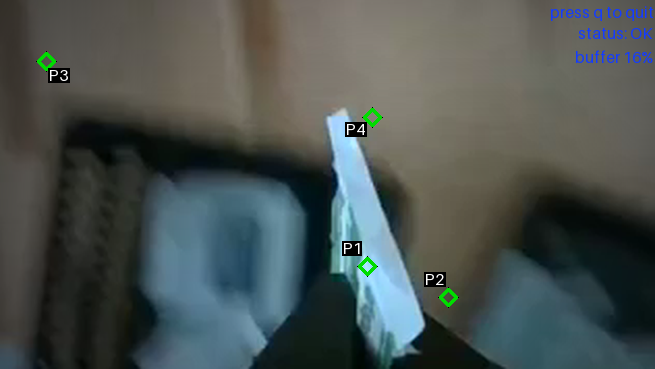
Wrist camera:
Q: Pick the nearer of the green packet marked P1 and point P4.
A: the green packet marked P1
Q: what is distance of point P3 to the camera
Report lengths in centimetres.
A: 26.5 cm
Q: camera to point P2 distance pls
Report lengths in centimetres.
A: 24.8 cm
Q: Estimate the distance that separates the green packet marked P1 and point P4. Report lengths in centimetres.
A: 15.9 cm
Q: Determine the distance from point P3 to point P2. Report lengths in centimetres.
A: 18.3 cm
